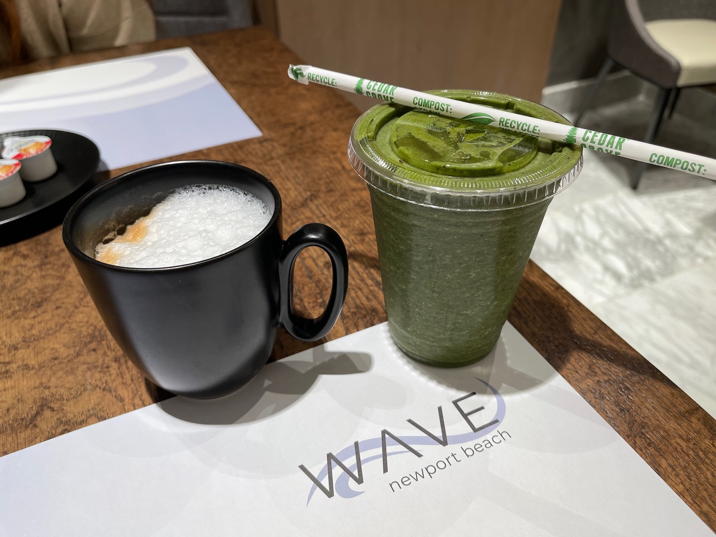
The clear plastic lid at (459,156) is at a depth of 11.9 in.
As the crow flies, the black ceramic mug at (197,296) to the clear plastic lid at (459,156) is 4.9 in.
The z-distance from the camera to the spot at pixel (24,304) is 15.7 in.
